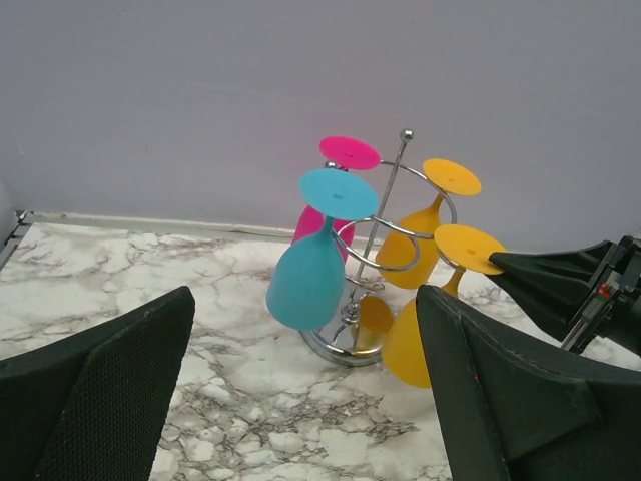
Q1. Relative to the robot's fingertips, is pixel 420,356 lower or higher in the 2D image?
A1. Lower.

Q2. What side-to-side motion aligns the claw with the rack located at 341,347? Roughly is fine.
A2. Right by 3 cm.

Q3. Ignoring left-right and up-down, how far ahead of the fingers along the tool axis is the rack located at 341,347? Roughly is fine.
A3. 15 cm.

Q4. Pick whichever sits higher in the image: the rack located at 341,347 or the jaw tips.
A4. The jaw tips.

